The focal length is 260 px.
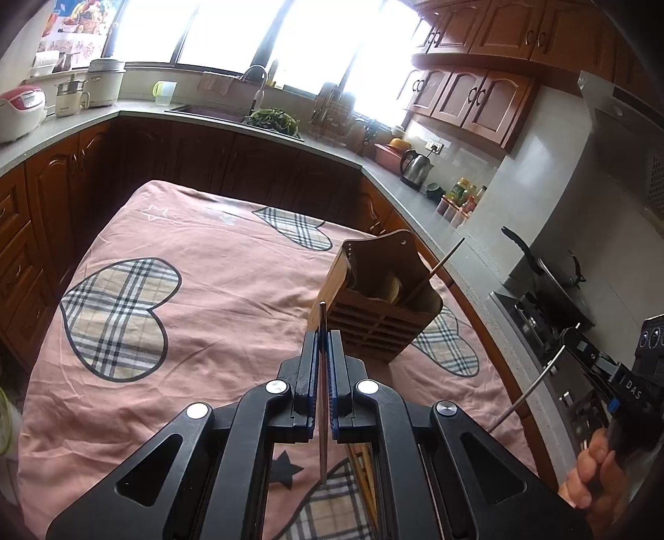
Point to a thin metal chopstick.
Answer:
[323, 394]

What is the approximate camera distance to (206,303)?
13.00 inches

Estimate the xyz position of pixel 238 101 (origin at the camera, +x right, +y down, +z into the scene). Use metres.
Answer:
(-0.549, -1.166, 1.399)

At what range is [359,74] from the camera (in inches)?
62.58

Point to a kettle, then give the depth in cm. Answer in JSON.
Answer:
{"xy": [415, 168], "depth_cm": 144.0}

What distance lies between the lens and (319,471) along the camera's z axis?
21.5 centimetres

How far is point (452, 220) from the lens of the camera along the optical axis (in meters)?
1.135

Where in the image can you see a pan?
[552, 286]

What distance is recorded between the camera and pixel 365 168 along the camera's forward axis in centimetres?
133.6

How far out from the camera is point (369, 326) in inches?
12.84

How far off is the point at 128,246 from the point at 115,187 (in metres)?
1.224

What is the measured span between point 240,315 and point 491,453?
33.6 centimetres

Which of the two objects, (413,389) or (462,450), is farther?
(413,389)

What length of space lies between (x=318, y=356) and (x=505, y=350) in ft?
1.967

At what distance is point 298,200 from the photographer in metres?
1.433

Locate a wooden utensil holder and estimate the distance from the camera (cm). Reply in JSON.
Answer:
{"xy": [375, 305], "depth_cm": 30.2}

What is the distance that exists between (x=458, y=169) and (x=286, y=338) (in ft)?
5.082

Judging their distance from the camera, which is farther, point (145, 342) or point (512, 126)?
point (512, 126)

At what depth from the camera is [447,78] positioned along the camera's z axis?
42.06 inches

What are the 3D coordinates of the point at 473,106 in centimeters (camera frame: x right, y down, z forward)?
(77.5, -83.3, 91.0)
